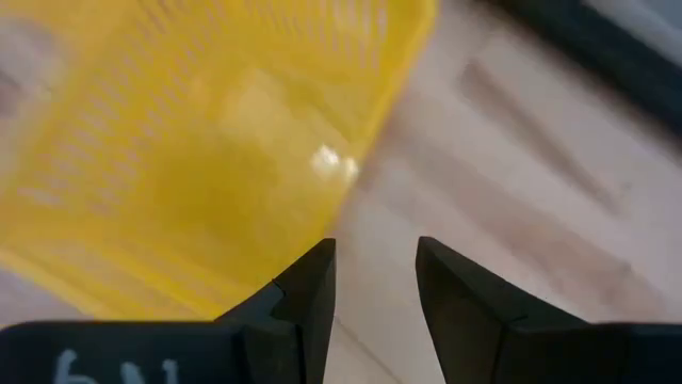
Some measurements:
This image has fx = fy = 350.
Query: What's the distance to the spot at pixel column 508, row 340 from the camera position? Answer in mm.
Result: 55
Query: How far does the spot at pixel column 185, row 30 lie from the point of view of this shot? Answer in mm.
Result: 192
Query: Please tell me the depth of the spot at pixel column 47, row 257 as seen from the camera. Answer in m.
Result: 0.174
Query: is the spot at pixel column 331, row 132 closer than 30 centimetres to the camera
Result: Yes
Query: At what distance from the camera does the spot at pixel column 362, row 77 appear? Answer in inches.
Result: 7.2
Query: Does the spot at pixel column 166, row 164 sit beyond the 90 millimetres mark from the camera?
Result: Yes
